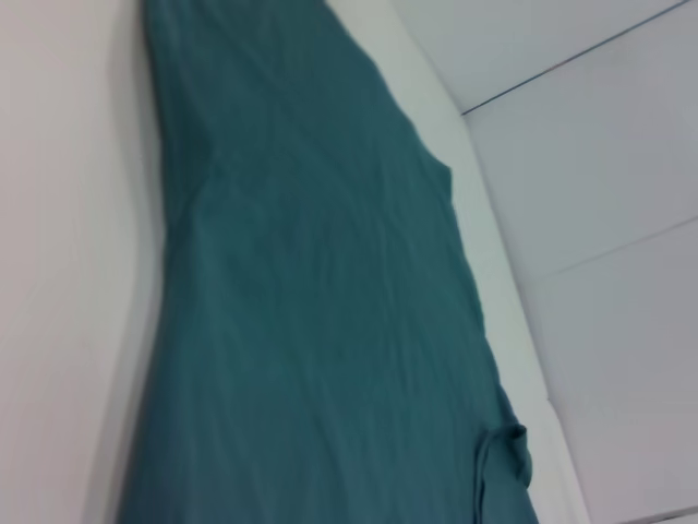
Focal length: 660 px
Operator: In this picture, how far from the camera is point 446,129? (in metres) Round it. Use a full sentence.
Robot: In this image, the depth of point 446,129 is roughly 1.05m.
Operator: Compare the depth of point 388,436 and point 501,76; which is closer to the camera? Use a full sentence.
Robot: Comparing how far point 388,436 and point 501,76 are from the camera, the nearer is point 388,436.
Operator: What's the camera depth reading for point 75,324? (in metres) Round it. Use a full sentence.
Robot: Relative to the camera, point 75,324 sits at a depth of 0.23m.
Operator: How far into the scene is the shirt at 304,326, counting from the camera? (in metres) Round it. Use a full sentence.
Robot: The range from the camera to the shirt at 304,326 is 0.37m.
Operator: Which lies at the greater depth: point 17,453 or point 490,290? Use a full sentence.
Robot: Checking point 17,453 against point 490,290, the farther from the camera turns out to be point 490,290.
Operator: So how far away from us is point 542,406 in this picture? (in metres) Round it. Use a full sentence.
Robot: The z-distance from the camera to point 542,406 is 0.89m.
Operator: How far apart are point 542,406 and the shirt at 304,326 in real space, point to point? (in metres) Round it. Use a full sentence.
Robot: The distance of point 542,406 from the shirt at 304,326 is about 0.62m.
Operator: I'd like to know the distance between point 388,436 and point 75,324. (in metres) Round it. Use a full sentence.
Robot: Point 388,436 and point 75,324 are 0.23m apart.
